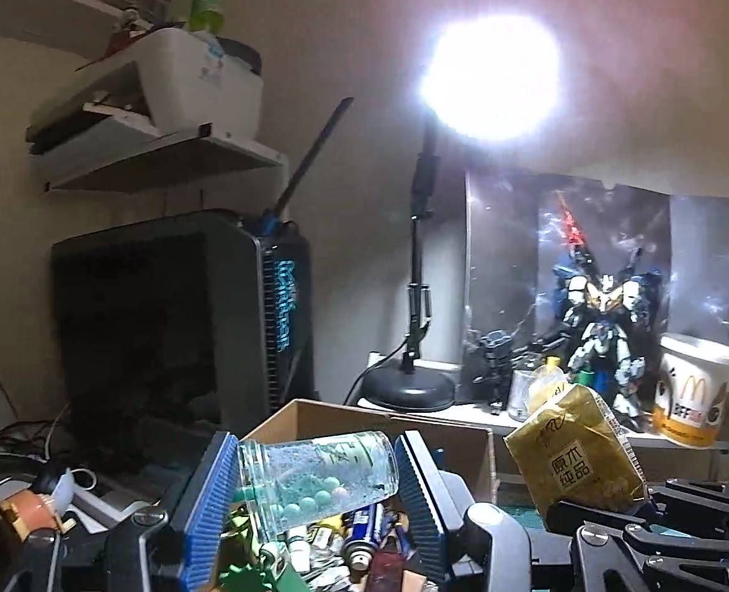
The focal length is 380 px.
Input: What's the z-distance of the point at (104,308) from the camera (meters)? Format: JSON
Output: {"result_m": 0.537}
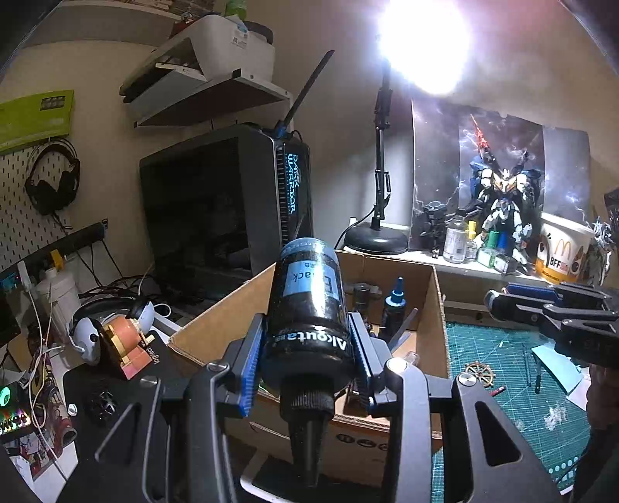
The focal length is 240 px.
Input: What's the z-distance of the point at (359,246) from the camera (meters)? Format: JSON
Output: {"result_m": 0.499}
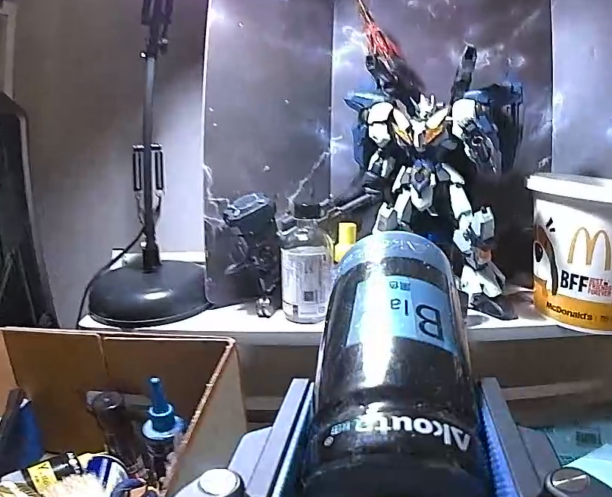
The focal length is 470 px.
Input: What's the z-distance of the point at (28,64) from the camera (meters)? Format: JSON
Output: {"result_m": 0.537}
